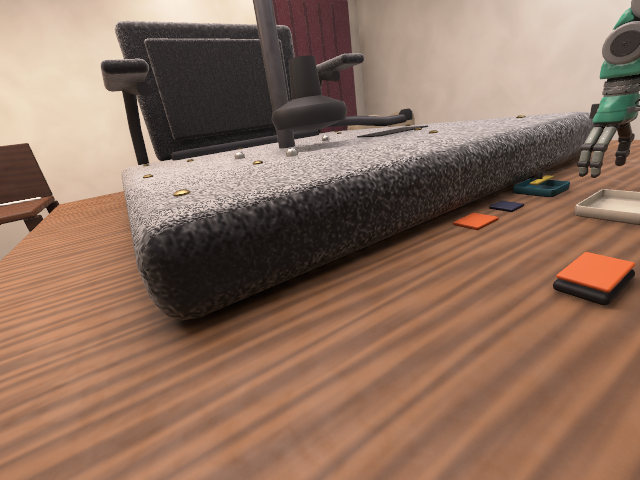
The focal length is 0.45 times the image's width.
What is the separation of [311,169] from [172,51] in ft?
4.859

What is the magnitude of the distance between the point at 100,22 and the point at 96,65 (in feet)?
1.098

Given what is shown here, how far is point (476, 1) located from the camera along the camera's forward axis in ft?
8.502

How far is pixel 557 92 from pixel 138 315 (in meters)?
3.099

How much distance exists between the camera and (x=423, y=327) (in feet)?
1.165

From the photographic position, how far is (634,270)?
0.402 metres

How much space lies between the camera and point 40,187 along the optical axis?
1.842m

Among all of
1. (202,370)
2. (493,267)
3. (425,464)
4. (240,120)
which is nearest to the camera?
(425,464)

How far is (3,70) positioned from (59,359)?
3.078 m

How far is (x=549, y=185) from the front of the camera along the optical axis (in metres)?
0.774

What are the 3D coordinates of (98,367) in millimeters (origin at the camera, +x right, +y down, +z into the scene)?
(-272, 157, 368)

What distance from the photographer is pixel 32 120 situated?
2379mm

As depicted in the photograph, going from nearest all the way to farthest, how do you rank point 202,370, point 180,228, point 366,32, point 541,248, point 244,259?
point 202,370
point 180,228
point 244,259
point 541,248
point 366,32

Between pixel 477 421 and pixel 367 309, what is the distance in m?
0.180

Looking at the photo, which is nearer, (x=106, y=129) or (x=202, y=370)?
(x=202, y=370)

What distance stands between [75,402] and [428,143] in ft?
2.656

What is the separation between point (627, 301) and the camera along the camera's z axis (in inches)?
13.73

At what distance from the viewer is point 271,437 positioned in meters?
0.255

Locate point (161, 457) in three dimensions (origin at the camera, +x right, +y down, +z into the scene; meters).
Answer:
(-0.133, 0.183, 0.252)

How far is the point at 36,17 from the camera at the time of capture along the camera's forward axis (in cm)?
225.8

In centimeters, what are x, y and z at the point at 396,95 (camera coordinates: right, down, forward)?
(91.7, -173.1, 358.7)

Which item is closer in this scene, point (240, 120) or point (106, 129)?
point (240, 120)

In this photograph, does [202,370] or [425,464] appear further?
[202,370]
